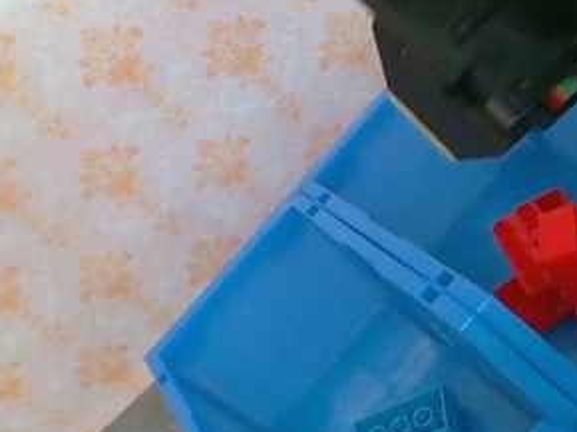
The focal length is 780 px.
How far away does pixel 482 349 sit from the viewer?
349mm

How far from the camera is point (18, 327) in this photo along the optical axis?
2.233 ft

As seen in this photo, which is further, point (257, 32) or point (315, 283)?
point (257, 32)

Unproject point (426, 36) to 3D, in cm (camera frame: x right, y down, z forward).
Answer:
(3.7, -4.8, 21.4)

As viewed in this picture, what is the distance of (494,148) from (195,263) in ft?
1.546

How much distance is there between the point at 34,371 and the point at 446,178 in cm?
40.9

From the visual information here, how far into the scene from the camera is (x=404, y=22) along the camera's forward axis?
216mm

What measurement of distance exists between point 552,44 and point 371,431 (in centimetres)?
31.1

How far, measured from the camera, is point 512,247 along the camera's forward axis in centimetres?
45.1

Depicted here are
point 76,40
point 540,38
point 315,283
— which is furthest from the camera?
point 76,40

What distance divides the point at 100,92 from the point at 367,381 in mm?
301

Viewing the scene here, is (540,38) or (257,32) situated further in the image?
(257,32)

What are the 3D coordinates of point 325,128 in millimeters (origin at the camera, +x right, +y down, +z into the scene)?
(32, -74, 676)

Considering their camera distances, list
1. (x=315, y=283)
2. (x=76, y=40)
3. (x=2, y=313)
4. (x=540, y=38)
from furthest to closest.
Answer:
1. (x=2, y=313)
2. (x=76, y=40)
3. (x=315, y=283)
4. (x=540, y=38)

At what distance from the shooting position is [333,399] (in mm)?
538

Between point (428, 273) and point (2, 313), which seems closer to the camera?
point (428, 273)

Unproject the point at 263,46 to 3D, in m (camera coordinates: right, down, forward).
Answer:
(-0.020, -0.133, 0.633)

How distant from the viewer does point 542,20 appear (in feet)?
0.684

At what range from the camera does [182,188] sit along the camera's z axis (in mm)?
665

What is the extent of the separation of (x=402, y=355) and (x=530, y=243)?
0.122m

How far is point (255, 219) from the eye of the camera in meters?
0.697

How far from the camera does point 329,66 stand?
65.5 cm

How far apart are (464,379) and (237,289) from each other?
0.516 ft
